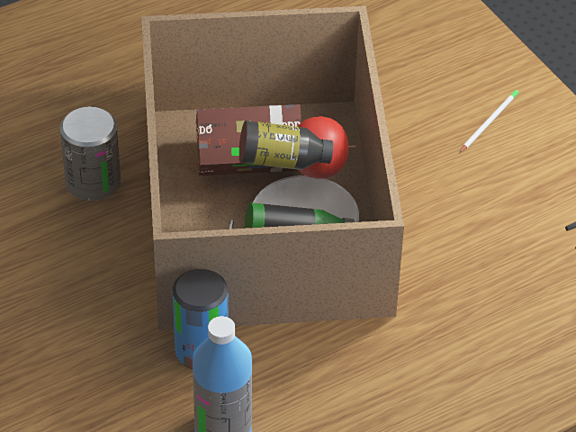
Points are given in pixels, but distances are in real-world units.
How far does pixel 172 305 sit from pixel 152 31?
15.89 inches

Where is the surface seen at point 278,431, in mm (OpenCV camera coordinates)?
(-11, 258, 2295)

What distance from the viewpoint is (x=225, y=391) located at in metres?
2.186

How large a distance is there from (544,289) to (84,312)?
23.11 inches

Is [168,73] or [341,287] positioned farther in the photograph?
[168,73]

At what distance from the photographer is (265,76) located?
2.629 m

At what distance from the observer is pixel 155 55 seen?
2.582 metres

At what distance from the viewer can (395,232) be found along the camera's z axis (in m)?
2.301

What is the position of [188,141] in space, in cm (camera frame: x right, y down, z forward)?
(-13.6, -10.2, 262.0)

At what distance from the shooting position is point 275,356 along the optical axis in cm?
237.2

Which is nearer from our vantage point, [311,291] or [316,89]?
[311,291]

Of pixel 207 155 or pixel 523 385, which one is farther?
pixel 207 155

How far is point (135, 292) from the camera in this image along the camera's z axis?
2440mm

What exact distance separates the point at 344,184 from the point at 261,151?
0.718 ft

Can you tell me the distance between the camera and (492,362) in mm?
2371

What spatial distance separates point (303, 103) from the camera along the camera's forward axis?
267.3 centimetres

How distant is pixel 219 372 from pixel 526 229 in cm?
55.0

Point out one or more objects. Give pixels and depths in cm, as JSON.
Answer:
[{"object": "bottle", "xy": [282, 146], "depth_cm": 238.5}]
